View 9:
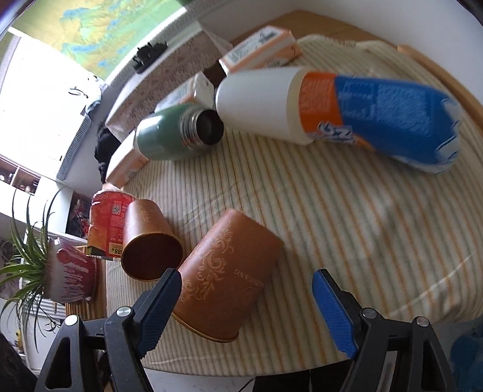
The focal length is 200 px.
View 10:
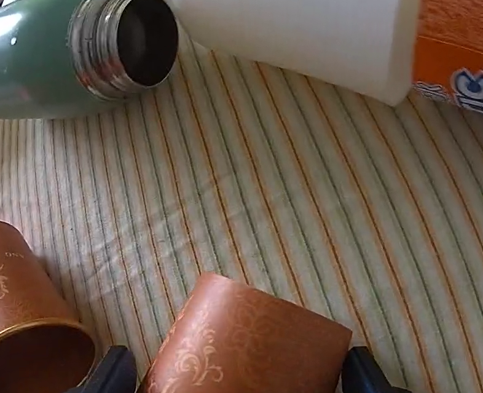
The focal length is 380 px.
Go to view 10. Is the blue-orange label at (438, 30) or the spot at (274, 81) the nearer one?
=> blue-orange label at (438, 30)
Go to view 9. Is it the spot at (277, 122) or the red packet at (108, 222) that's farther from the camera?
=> red packet at (108, 222)
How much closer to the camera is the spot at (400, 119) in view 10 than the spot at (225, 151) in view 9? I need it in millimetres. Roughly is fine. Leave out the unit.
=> 99
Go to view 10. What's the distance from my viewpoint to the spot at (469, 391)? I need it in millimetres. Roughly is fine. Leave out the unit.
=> 107
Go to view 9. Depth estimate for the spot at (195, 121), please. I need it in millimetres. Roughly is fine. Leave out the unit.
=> 203
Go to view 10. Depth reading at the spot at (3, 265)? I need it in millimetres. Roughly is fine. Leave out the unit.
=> 143
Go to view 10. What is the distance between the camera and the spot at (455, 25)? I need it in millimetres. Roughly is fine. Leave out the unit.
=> 92
